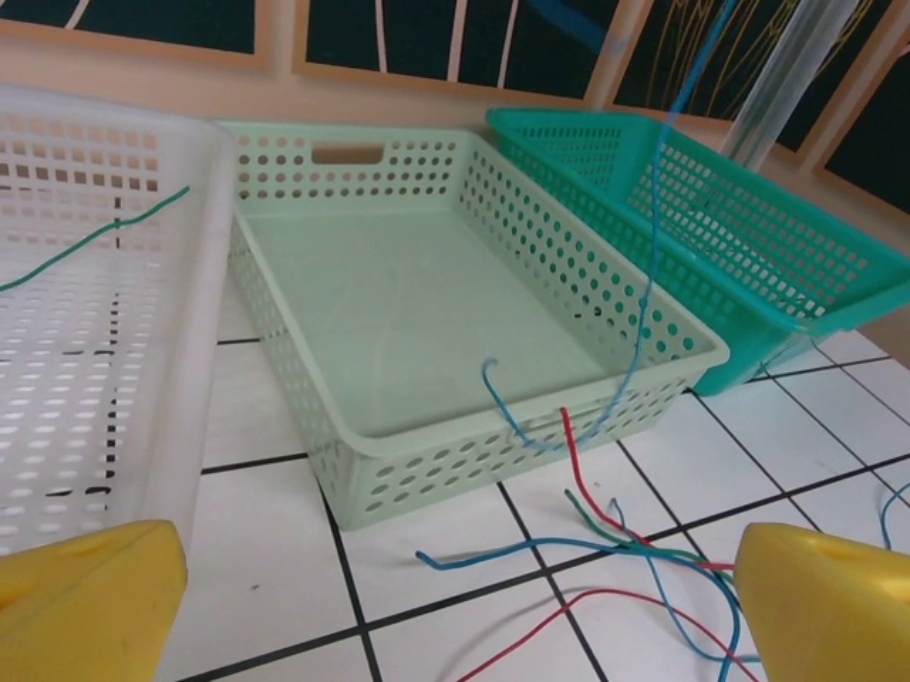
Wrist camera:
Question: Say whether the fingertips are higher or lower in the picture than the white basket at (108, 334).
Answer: lower

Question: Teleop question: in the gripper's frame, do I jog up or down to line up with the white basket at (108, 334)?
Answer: down

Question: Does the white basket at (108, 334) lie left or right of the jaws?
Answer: left

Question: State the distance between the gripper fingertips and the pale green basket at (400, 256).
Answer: 41.3 cm

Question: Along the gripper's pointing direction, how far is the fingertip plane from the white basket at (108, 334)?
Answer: 23.7 cm

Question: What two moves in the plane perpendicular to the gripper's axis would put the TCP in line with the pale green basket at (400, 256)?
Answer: left by 4.9 cm, down by 7.7 cm

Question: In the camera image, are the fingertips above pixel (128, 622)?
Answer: yes

